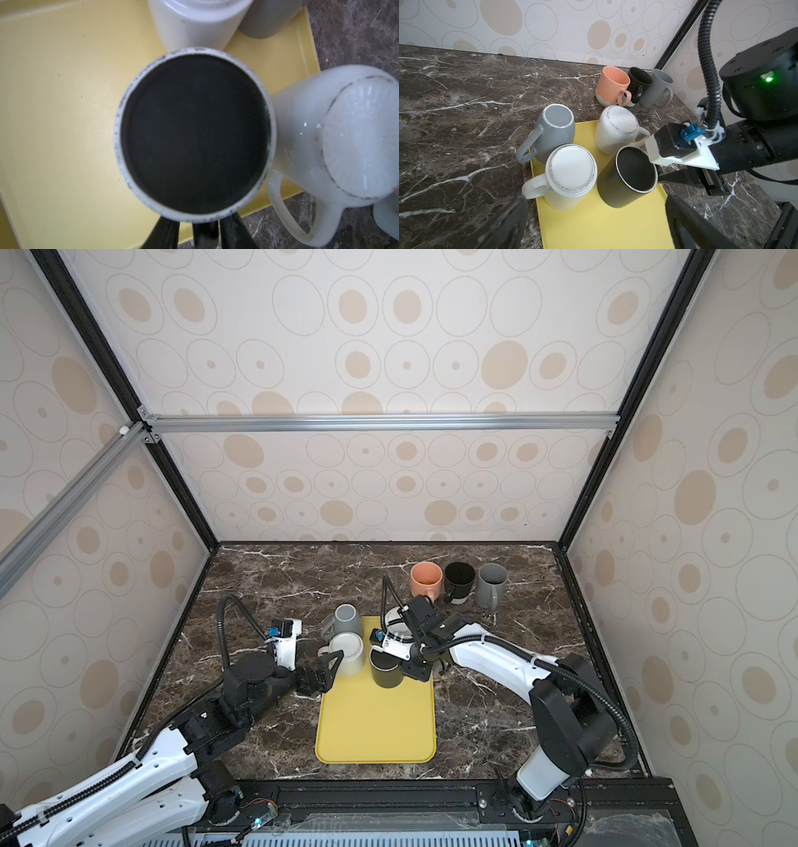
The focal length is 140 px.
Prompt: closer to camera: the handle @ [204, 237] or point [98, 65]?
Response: Between point [98, 65] and the handle @ [204, 237], the nearer to the camera turns out to be the handle @ [204, 237].

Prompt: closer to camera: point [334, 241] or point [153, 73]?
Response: Between point [153, 73] and point [334, 241], the nearer to the camera turns out to be point [153, 73].

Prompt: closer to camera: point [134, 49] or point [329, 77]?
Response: Between point [329, 77] and point [134, 49], the nearer to the camera turns out to be point [329, 77].

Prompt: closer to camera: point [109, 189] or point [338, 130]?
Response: Between point [338, 130] and point [109, 189], the nearer to the camera turns out to be point [338, 130].

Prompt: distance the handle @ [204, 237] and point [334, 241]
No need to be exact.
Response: The direct distance between the handle @ [204, 237] and point [334, 241] works out to 248 millimeters.

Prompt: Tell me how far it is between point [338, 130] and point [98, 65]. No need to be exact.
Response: A string stretched from point [338, 130] to point [98, 65] would measure 212 millimeters.

